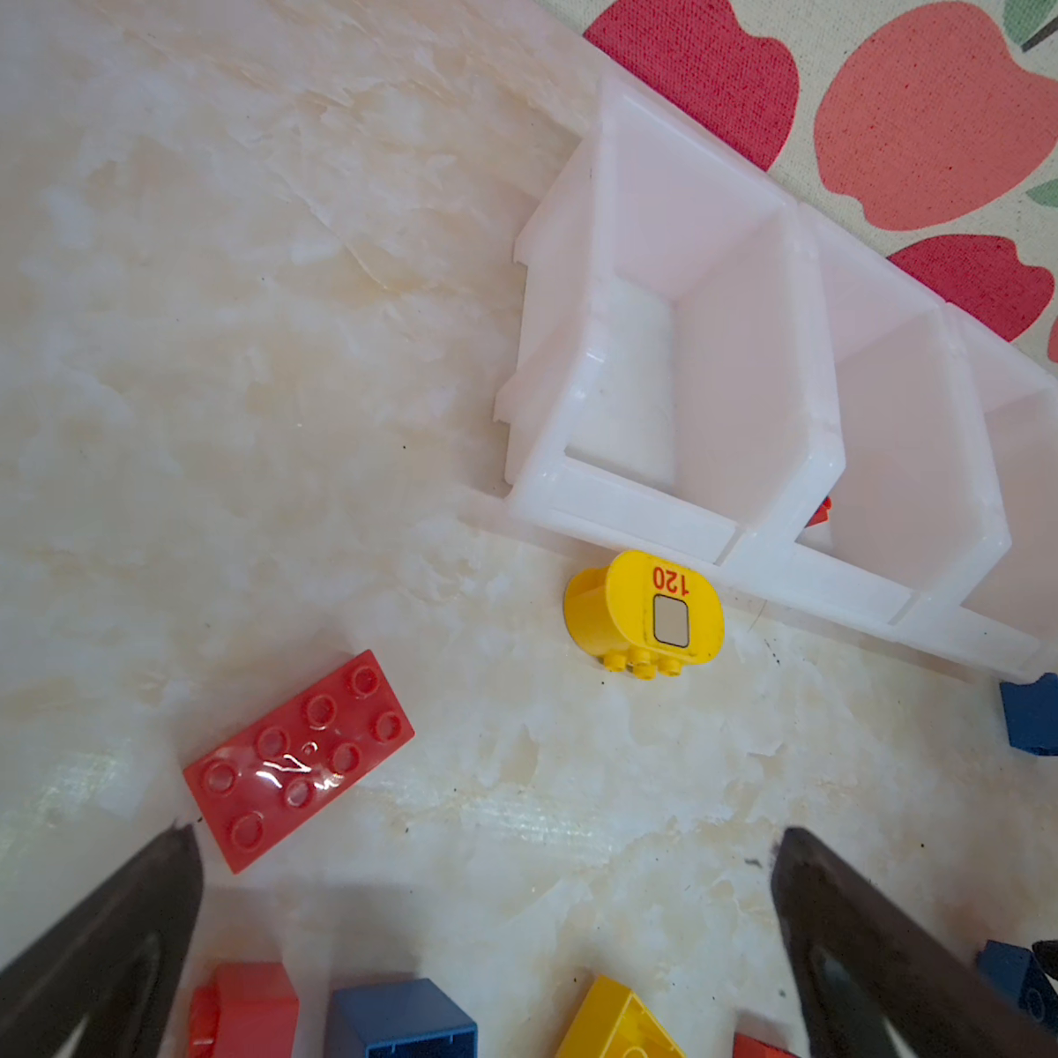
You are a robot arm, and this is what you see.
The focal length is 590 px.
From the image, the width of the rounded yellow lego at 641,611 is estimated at 6.4 cm.
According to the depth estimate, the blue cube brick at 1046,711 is 37.0 cm from the camera.
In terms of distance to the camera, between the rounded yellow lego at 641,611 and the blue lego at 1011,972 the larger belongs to the blue lego.
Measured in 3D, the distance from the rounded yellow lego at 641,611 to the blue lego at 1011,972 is 27.1 cm.
